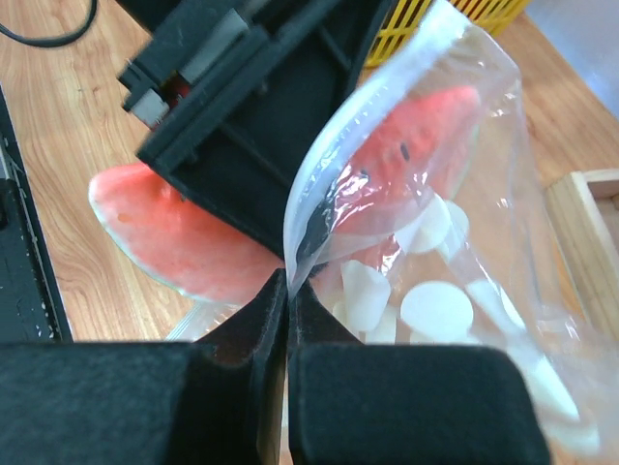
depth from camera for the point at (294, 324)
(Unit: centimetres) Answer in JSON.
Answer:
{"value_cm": 9.0}
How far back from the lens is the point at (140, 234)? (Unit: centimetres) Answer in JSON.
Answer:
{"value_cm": 13.7}
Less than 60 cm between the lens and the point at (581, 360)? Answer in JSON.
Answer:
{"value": true}
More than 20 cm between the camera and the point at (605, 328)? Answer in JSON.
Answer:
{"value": true}
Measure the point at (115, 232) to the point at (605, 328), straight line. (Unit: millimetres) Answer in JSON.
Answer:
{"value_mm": 450}
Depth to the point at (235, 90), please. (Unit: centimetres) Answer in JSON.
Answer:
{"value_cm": 9.9}
